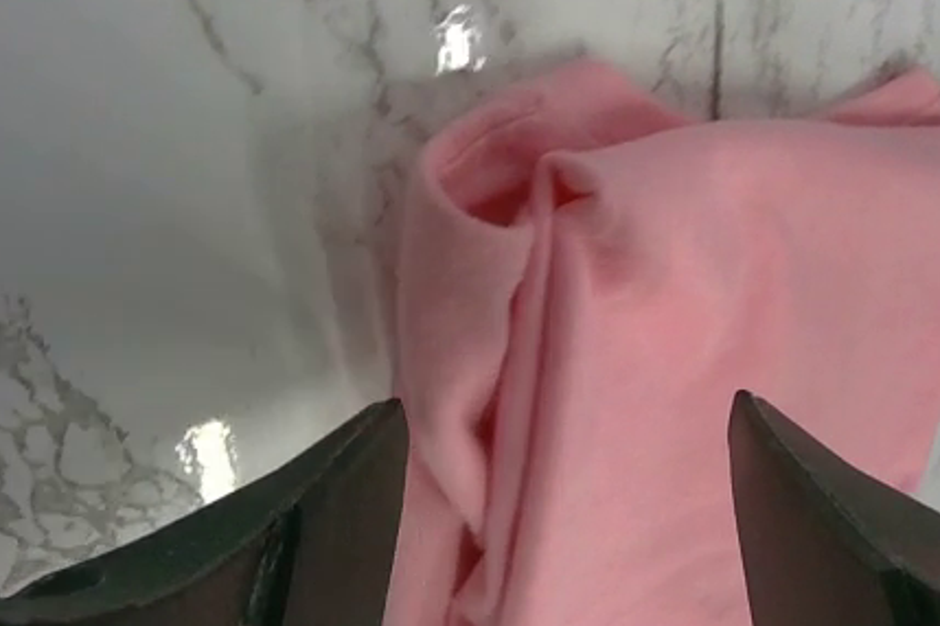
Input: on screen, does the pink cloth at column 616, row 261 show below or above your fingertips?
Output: Above.
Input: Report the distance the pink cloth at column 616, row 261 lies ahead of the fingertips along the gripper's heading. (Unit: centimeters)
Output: 2.8 cm.
